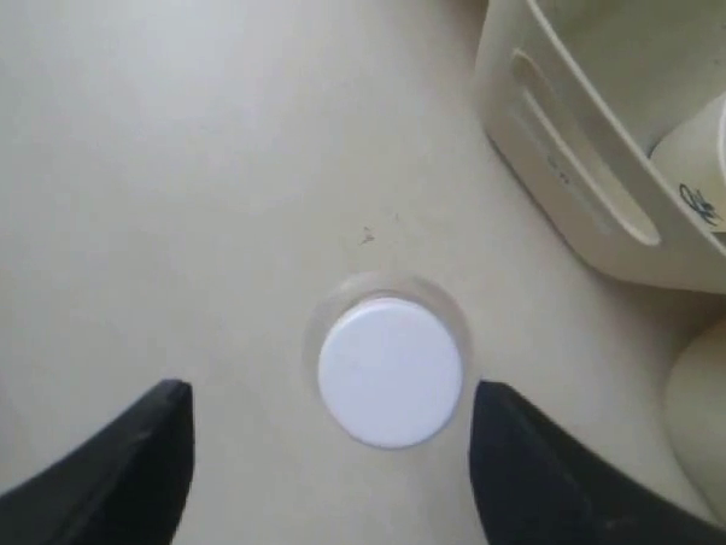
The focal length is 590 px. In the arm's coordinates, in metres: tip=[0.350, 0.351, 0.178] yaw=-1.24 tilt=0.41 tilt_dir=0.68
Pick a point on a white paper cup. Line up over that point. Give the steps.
White paper cup: pixel (690, 157)
Spot straight below the gripper: (353, 389)
Error right in the image ≈ 0.124 m
Error up in the image ≈ 0.081 m
Image right, in the arm's axes = (cos(yaw), sin(yaw)) = (cos(-1.24), sin(-1.24)) = (0.325, -0.946)
Image up, in the arm's axes = (-sin(yaw), cos(yaw)) = (0.946, 0.325)
Move = error right · image right + error up · image up = 0.124 · (0.325, -0.946) + 0.081 · (0.946, 0.325) = (0.117, -0.091) m
New position = tip + move = (0.350, 0.351) + (0.117, -0.091) = (0.467, 0.260) m
Distance to move = √(0.117² + (-0.091)²) = 0.148 m
Lined up before the move (within 0.02 m)? 0.148 ≥ 0.02, so no
